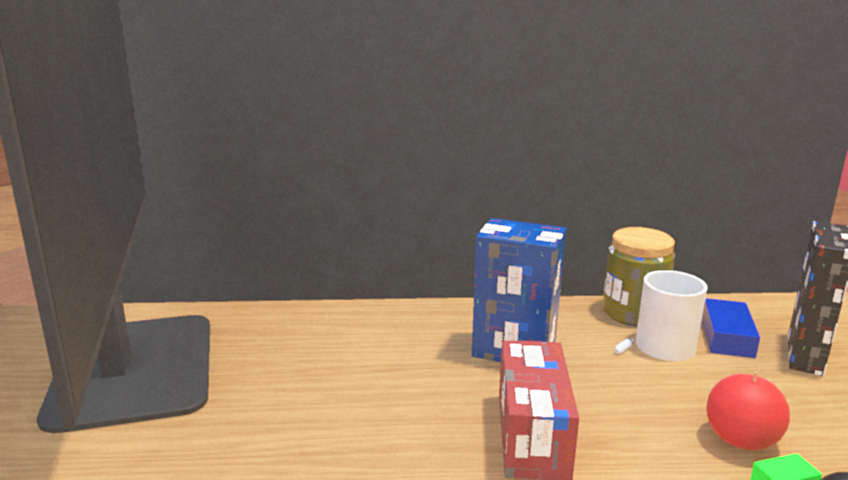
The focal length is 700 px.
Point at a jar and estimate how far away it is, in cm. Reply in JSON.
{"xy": [632, 269], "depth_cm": 90.2}
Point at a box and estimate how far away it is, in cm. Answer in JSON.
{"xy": [537, 411], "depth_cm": 63.2}
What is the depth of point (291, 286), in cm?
126.5
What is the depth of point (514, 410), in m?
0.63
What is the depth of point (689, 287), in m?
0.88
